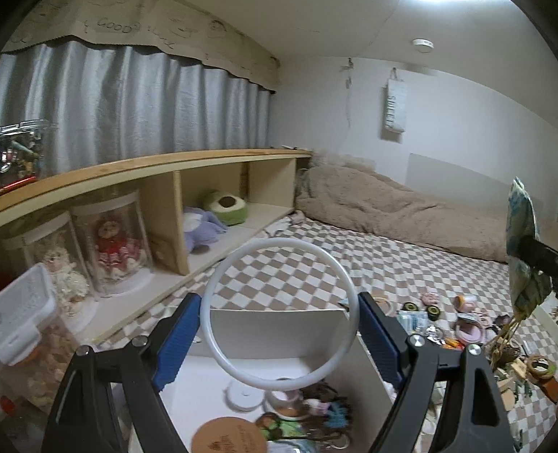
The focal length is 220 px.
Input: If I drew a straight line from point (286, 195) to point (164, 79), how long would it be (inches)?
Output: About 29.8 inches.
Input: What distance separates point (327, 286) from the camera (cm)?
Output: Around 57.4 centimeters.
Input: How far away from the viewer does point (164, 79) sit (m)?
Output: I'd say 0.577 meters.
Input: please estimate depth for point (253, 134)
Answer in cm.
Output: I'd say 116.3 centimeters.
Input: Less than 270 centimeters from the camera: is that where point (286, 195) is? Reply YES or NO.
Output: YES.
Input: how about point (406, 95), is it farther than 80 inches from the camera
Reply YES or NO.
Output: NO.
